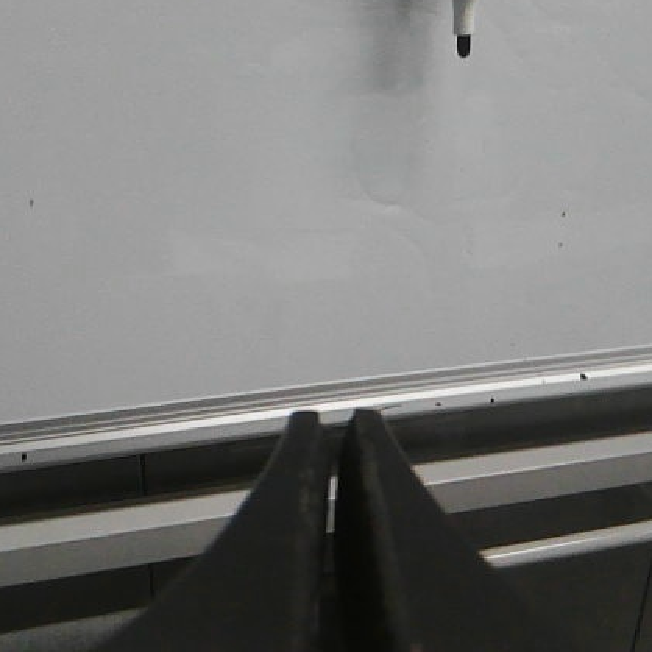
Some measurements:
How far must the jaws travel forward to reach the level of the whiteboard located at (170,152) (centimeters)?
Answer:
16.5 cm.
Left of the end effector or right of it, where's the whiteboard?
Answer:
Left.
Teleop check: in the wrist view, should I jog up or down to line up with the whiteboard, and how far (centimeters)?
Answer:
0.9 cm up.
